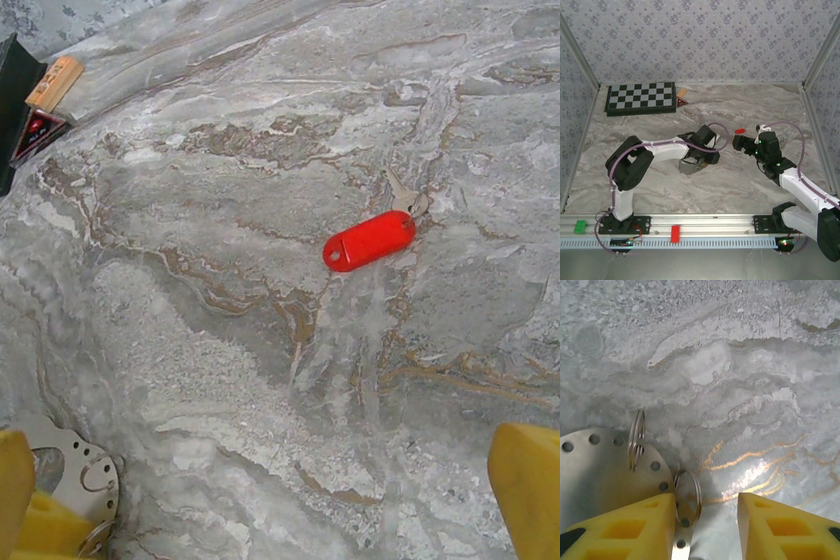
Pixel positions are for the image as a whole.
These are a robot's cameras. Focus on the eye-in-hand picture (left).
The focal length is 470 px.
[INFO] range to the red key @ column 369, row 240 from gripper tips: 0.16 m
